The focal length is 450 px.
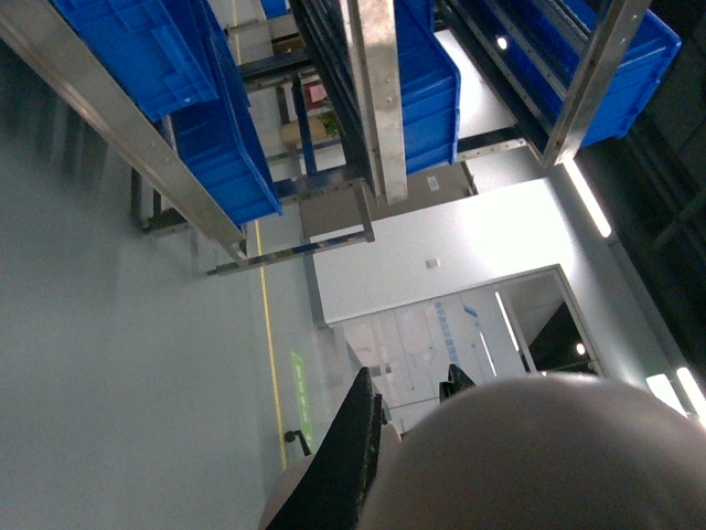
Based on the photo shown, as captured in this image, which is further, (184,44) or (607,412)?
(184,44)

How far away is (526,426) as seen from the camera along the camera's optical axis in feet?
0.221

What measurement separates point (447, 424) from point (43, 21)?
938 mm

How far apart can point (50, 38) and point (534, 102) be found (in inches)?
49.66

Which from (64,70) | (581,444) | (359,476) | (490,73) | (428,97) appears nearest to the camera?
(581,444)

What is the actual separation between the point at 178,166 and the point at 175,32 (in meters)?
0.311

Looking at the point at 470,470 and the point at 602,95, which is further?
the point at 602,95

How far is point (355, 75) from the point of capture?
918 millimetres

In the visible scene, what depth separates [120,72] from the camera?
2.842ft

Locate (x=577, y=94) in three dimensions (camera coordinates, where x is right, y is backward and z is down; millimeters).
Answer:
(548, -1122, -463)

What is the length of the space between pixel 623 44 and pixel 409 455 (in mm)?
1225

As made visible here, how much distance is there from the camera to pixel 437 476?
0.066 metres

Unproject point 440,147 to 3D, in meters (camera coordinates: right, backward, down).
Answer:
(0.222, -1.257, -0.365)

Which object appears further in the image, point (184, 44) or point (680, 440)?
point (184, 44)

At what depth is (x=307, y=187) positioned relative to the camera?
148.8 centimetres

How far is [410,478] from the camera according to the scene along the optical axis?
2.70 inches

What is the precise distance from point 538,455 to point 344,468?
0.125 ft

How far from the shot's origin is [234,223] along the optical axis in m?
1.378

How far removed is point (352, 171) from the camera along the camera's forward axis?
1492 millimetres

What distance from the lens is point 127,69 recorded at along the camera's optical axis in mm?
863

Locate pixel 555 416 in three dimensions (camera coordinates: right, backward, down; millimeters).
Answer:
(30, -68, 22)

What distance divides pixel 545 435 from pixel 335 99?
1639mm

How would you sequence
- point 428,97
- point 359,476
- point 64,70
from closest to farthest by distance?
1. point 359,476
2. point 64,70
3. point 428,97
